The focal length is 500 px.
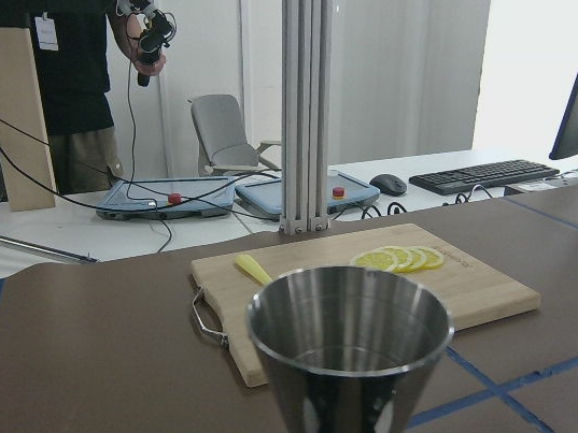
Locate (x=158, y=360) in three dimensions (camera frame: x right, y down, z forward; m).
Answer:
(-0.118, 0.131, 0.460)

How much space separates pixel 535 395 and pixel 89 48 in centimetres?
147.7

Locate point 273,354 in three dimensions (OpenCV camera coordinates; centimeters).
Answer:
(-0.5, 4.4, 16.2)

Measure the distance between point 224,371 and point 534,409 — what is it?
0.257 metres

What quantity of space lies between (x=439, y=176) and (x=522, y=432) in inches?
41.28

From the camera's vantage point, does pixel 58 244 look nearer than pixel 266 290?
No

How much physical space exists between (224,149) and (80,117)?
81.5 centimetres

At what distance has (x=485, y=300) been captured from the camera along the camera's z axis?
0.521 m

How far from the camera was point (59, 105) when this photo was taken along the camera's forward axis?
4.819 ft

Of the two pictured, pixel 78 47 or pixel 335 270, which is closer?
pixel 335 270

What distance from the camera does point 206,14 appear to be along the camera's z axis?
2428 millimetres

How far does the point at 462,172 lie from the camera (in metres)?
1.388

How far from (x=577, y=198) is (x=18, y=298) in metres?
0.892

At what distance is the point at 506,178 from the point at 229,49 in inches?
65.22

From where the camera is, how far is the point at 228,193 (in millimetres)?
1162

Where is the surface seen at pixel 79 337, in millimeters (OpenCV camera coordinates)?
(-205, 119, 495)

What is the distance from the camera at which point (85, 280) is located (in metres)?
0.606

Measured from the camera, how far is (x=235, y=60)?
8.354ft

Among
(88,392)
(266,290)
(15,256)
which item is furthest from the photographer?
(15,256)

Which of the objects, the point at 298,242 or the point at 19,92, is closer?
the point at 298,242

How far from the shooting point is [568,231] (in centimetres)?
74.1

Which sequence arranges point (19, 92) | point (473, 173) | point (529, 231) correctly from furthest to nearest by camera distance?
point (473, 173), point (19, 92), point (529, 231)

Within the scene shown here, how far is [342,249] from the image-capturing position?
0.645 meters
